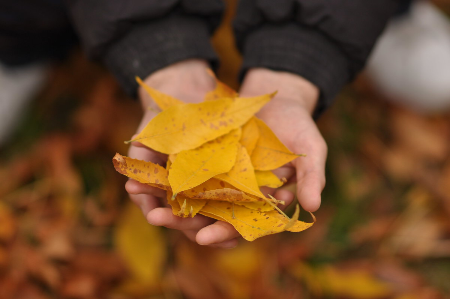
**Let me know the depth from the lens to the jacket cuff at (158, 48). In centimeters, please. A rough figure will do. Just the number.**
43

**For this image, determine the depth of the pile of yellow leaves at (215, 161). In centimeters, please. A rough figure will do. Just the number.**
35

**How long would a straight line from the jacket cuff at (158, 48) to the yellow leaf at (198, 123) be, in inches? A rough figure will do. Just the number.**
4

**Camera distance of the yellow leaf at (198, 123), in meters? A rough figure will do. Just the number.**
0.37

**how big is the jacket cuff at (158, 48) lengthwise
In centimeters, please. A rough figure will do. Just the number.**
9

